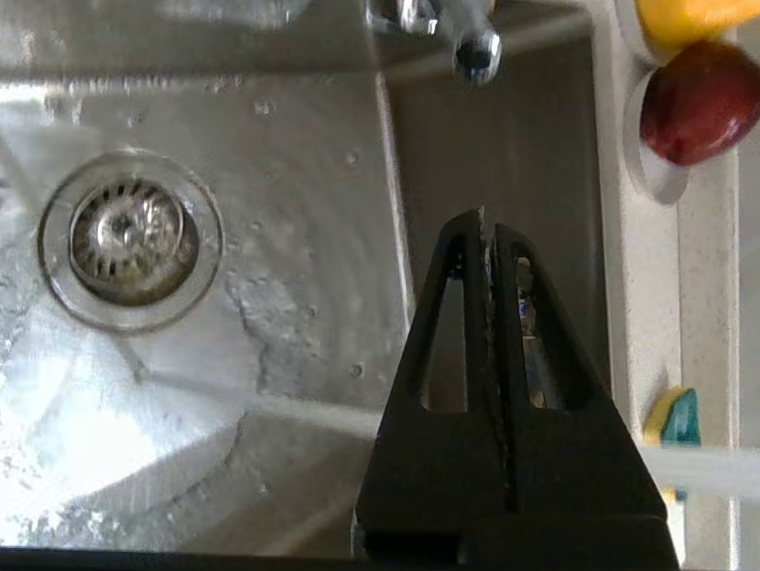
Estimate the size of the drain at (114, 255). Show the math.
Real size ≈ 12.1 cm
Edges: (61, 303), (196, 182)
Size in pixels = sqrt((196 - 61)^2 + (303 - 182)^2) = 181 px
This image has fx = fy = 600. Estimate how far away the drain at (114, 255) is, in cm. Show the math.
Distance from the camera = focal length * real size / size in pixels = 600 * 12.1 / 181 = 40.1 cm
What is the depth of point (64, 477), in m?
0.388
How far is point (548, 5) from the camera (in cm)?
40.9
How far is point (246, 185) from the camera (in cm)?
47.3
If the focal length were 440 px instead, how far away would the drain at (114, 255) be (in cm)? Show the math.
Distance from the camera = focal length * real size / size in pixels = 440 * 12.1 / 181 = 29.4 cm
